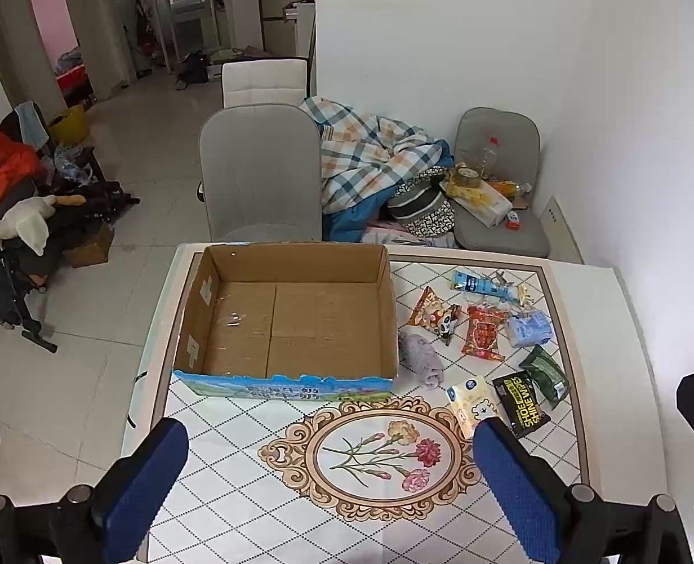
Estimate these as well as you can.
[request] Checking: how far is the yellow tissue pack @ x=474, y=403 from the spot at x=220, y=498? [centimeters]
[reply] 45
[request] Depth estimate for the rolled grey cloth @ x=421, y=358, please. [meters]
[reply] 0.61
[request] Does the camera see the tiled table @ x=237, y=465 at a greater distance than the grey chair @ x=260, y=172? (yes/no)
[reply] no
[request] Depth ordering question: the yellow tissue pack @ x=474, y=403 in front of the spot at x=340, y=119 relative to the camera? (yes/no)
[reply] yes
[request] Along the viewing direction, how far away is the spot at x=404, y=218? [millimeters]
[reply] 1287
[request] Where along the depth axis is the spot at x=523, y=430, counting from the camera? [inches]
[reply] 20
